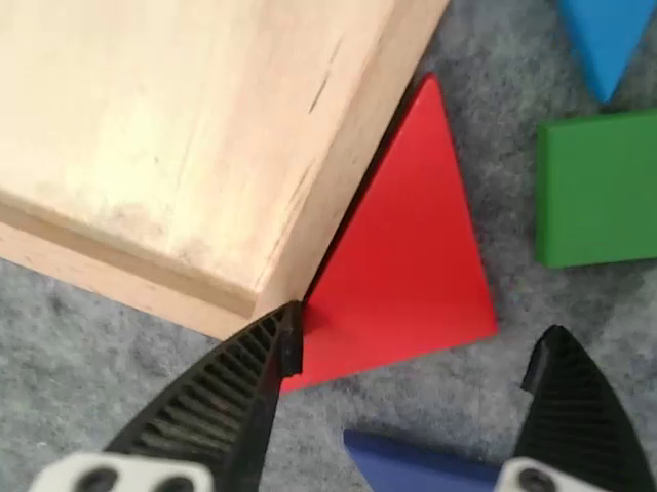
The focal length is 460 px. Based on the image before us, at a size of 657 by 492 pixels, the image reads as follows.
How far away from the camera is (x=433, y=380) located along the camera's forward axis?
0.458ft

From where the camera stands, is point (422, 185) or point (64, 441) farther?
point (64, 441)

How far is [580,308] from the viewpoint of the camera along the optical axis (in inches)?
5.11

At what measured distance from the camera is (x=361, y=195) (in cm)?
11.1

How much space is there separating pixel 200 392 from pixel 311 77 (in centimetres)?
7.3

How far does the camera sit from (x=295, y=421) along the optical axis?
147 millimetres

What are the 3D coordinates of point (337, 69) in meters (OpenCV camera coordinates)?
(0.000, -0.041, 0.107)

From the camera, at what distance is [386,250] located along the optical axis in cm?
11.4

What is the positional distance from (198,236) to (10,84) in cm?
5.5

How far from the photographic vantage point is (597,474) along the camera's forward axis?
7.5cm

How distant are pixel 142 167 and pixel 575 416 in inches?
4.33

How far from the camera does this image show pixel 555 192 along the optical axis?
0.359 ft

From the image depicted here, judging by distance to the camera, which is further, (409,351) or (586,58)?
(409,351)

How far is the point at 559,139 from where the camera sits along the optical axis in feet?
0.345

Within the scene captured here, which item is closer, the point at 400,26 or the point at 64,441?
the point at 400,26

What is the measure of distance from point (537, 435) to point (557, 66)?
81 mm

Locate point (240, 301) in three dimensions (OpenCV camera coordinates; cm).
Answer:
(-2.6, 1.5, 12.5)

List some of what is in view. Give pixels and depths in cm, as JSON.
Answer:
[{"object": "red triangle", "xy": [411, 257], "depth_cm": 11.4}]
